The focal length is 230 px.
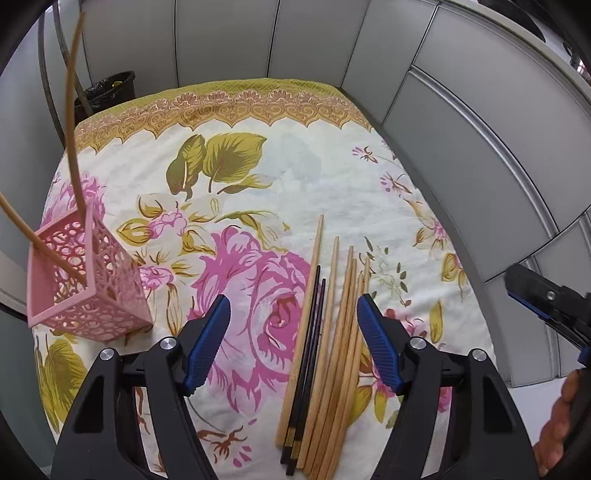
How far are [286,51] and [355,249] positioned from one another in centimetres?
98.4

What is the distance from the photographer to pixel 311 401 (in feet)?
0.530

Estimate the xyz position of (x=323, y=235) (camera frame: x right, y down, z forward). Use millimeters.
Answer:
(31, -7, 250)

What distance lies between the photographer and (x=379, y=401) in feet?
0.554

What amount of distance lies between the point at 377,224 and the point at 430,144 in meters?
0.613

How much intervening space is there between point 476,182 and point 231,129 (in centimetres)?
67.7

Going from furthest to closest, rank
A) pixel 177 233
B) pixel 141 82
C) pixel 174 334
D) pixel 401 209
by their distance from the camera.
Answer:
pixel 141 82
pixel 401 209
pixel 177 233
pixel 174 334

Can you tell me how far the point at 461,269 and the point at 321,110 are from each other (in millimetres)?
359

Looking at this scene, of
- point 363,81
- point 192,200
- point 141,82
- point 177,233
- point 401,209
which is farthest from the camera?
point 363,81

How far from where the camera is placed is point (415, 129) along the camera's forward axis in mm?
682

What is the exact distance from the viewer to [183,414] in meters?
0.043

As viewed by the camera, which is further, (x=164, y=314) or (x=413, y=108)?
(x=413, y=108)

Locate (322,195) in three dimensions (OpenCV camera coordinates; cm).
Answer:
(3.3, -5.8, 27.8)

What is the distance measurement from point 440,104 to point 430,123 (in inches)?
3.34

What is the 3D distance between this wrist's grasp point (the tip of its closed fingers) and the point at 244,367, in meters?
0.094

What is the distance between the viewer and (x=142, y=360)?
0.207 ft

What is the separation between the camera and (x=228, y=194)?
0.253m

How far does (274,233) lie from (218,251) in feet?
0.205

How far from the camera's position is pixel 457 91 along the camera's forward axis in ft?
1.475

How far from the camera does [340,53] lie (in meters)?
0.801

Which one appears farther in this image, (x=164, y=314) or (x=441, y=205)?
(x=441, y=205)

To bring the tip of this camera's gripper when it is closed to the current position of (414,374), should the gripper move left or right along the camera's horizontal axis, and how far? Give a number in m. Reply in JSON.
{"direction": "right", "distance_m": 0.040}

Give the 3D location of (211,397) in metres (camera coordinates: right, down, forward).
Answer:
(-0.072, 0.132, 0.151)

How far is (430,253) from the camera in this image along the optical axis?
26.2 cm

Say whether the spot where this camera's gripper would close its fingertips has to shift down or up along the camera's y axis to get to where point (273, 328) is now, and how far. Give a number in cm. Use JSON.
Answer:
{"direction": "down", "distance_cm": 4.2}

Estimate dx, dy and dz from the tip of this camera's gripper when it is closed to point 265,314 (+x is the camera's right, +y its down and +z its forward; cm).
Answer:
(-2.7, 3.1, 6.7)

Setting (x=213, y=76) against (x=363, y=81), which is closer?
(x=213, y=76)
